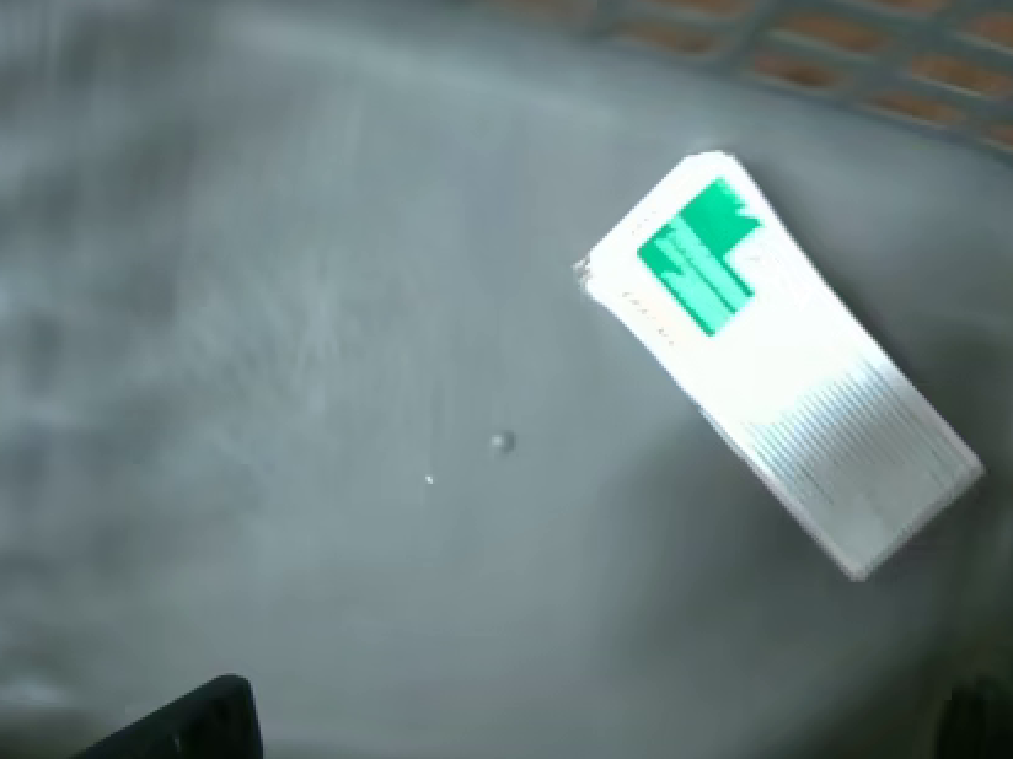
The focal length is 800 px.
**Question:** If the basket at <180, 362> were dragged vertically to the bottom of the photo, would the bottom-left quarter contain it?
**Answer:** yes

**Question:** Should a person facing the camera turn left to look at the basket at <180, 362>?
**Answer:** no

**Question:** If the left half of the photo were blacked out, could you still see the white-and-green box at <780, 362>?
**Answer:** yes

